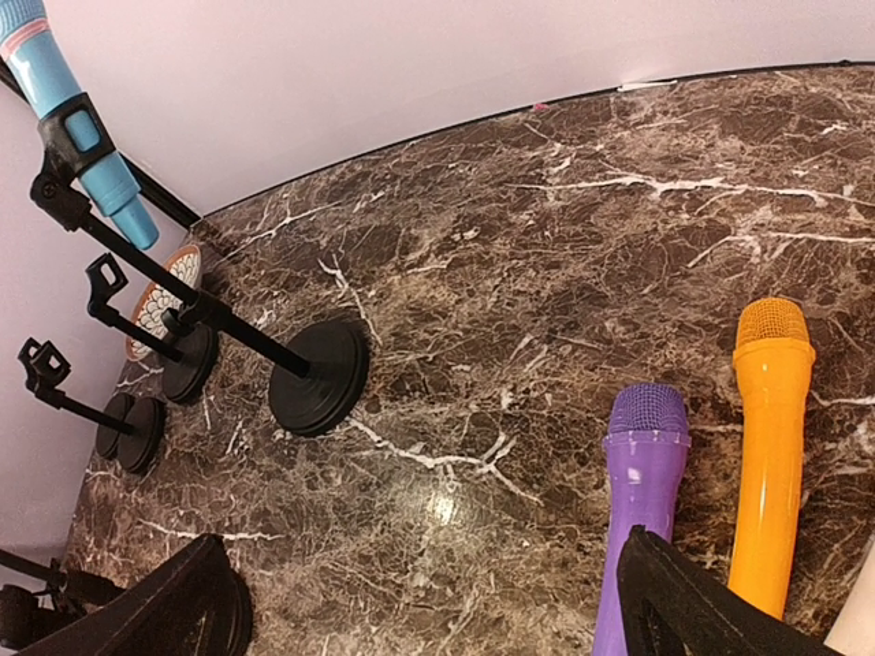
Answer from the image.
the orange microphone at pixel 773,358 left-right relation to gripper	right
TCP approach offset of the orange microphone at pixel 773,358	4 inches
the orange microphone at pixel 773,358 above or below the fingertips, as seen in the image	above
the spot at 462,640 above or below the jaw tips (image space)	below
